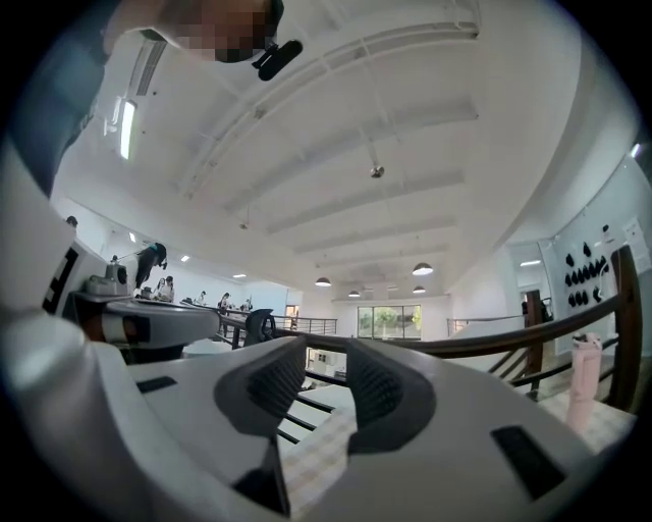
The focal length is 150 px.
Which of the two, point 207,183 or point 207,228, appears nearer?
point 207,183

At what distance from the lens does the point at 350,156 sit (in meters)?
2.509

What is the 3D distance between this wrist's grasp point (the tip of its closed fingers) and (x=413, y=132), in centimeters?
295.6

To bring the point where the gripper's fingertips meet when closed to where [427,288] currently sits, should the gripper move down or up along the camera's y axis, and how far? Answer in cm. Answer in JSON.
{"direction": "down", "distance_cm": 109.5}

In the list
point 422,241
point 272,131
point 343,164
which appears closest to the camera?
point 272,131

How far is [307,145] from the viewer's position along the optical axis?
2.288 m

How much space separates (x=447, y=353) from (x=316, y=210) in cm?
419.6

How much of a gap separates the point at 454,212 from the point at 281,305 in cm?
689.5

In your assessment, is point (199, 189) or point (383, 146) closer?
point (383, 146)

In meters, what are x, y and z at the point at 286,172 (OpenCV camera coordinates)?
(-0.849, -1.836, 2.815)

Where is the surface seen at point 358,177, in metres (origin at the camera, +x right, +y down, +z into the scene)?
(0.633, -1.816, 3.009)

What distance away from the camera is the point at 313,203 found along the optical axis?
388.3cm

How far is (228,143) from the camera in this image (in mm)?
1897

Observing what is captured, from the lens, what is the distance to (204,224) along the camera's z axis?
147.98 inches

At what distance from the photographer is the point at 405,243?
16.612 ft

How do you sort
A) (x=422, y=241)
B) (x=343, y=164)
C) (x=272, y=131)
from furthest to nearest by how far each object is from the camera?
1. (x=422, y=241)
2. (x=343, y=164)
3. (x=272, y=131)

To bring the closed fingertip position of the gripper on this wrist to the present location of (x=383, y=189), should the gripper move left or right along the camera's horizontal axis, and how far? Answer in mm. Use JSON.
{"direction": "right", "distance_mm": 1218}

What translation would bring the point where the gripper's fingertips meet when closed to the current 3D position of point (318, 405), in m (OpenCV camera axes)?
(-0.052, 0.773, 0.595)

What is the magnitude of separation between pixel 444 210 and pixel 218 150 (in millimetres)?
5293

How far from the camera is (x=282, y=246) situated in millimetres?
5986

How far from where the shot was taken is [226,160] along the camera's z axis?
2379 mm

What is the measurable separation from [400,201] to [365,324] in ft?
17.528

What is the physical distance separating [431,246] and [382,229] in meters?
2.181

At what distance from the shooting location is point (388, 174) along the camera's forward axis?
2830 millimetres

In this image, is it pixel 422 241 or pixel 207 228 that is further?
pixel 422 241

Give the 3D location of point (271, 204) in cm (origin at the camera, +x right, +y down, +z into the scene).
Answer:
(-154.9, -159.0, 389.0)

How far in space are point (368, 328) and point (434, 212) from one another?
535.3cm
